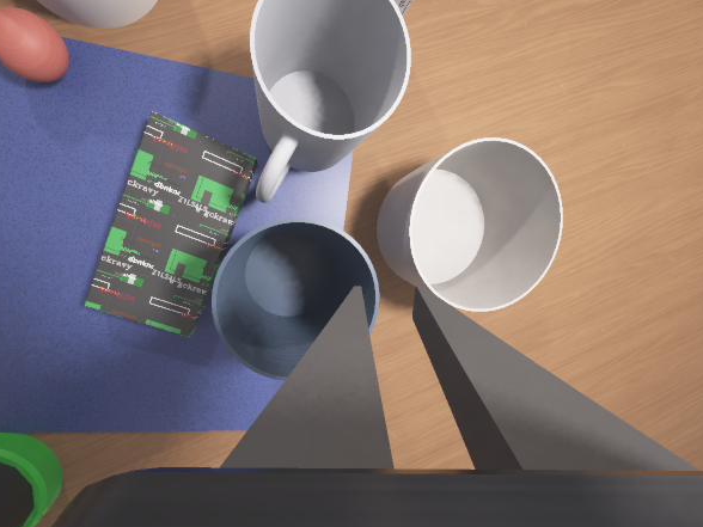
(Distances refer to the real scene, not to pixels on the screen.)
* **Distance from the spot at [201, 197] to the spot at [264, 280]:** 3.3 inches
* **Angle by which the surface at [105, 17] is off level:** 86 deg
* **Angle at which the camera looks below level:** 74 deg
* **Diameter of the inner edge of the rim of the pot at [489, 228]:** 4.7 inches
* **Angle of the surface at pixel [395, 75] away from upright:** 0 deg
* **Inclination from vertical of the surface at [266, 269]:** 90 deg
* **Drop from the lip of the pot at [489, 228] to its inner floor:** 3.2 inches
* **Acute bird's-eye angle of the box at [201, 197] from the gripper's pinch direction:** 68 deg
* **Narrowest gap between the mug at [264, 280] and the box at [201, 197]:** 0.6 inches
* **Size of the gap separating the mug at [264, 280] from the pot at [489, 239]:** 1.5 inches
